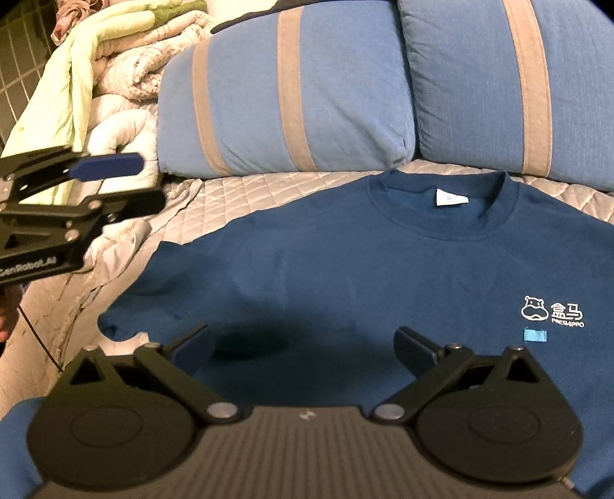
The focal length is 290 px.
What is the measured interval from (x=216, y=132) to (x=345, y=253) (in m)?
0.39

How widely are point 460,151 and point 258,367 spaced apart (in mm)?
386

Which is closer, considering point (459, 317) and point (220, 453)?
point (220, 453)

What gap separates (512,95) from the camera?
255mm

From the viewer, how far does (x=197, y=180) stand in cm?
62.6

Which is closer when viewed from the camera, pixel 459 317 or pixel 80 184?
pixel 459 317

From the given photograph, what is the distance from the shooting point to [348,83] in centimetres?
37.6

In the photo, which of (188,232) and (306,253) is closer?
(306,253)

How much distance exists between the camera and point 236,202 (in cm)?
52.8

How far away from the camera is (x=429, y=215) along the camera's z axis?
0.32 meters

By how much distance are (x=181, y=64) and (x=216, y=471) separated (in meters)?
0.72

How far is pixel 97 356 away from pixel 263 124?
487 millimetres

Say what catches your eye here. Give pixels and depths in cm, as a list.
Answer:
- quilted cover [269,192]: 50.9 cm
- sweatshirt [384,276]: 27.7 cm
- white label [451,200]: 31.2 cm

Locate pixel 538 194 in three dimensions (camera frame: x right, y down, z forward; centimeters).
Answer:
(27.8, -7.9, 25.3)

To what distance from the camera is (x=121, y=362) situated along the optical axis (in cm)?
7.3

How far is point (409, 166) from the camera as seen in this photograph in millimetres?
412

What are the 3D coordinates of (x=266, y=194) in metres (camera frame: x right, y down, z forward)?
(-0.072, -0.120, 0.510)

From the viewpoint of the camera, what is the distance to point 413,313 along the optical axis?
9.24 inches
